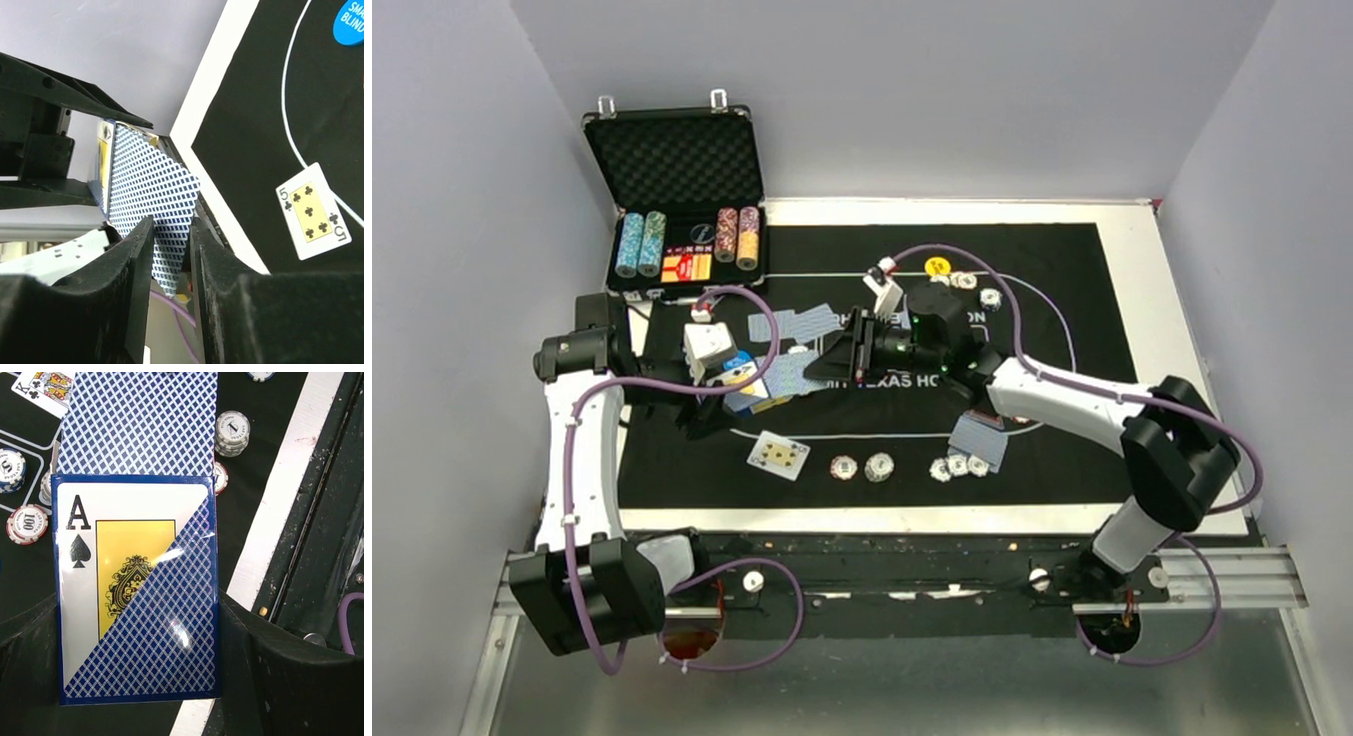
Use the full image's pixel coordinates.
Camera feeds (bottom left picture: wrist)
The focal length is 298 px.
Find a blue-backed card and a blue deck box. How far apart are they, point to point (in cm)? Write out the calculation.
Blue-backed card: pixel (138, 426), depth ≈ 12.2 cm
Blue deck box: pixel (138, 599), depth ≈ 11.4 cm
Gap in the image plane ≈ 7.0 cm
Depth gap = 12.2 - 11.4 = 0.8 cm
Distance = √(gap in the image plane² + depth gap²) = √(7.0² + 0.8²) = 7.0 cm
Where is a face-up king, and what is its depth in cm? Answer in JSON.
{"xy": [45, 387], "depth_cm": 34.2}
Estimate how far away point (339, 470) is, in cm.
36.2
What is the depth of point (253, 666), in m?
0.080
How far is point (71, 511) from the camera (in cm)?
11.2
